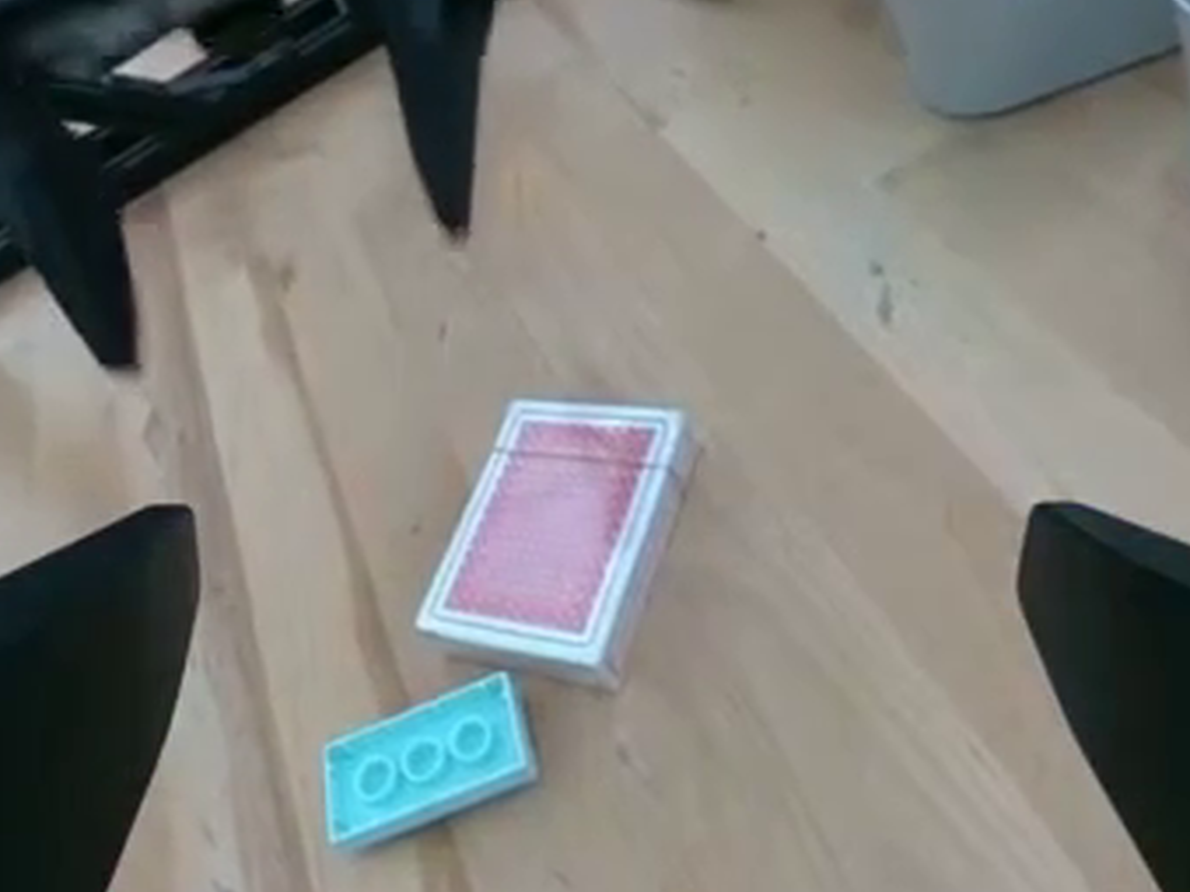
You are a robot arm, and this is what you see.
From one end to the other, the small light-blue block at (428, 757) is roughly 2.7 inches.
